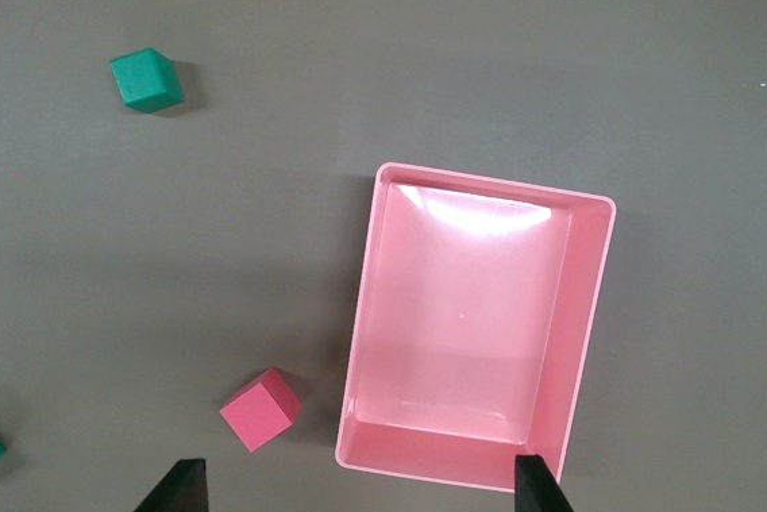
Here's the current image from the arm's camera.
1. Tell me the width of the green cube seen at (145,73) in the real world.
6 centimeters
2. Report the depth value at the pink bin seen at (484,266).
62 centimeters
